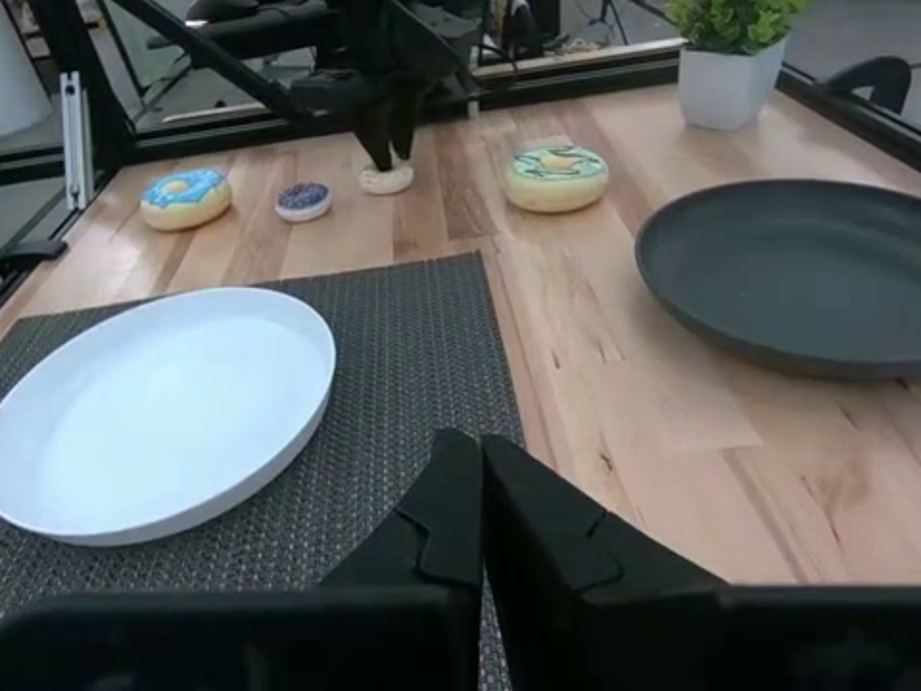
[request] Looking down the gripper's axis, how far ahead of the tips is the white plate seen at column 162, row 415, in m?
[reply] 0.224 m along the approach axis.
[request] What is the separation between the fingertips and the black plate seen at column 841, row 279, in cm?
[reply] My estimate: 35.7 cm.
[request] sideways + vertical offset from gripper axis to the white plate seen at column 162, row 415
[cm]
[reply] The gripper should go 15.8 cm to the left and 10.4 cm down.
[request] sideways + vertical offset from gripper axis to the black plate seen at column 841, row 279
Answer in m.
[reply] The in-plane displacement from the gripper axis to the black plate seen at column 841, row 279 amounts to 0.238 m to the right and 0.034 m down.
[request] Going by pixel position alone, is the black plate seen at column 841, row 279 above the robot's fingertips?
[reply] Yes.
